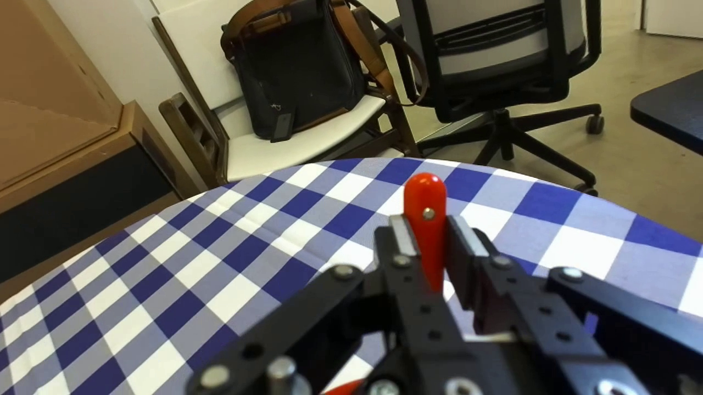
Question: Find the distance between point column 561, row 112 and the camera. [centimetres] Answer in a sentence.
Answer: Point column 561, row 112 sits about 147.5 centimetres away.

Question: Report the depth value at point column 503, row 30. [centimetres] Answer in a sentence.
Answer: I'd estimate 111.4 centimetres.

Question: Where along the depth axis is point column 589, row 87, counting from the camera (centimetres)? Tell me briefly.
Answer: Somewhere near 176.6 centimetres.

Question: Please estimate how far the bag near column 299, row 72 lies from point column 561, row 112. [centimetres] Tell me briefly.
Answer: Around 99.9 centimetres.

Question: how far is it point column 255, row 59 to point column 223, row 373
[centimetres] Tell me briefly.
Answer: Approximately 111.9 centimetres.

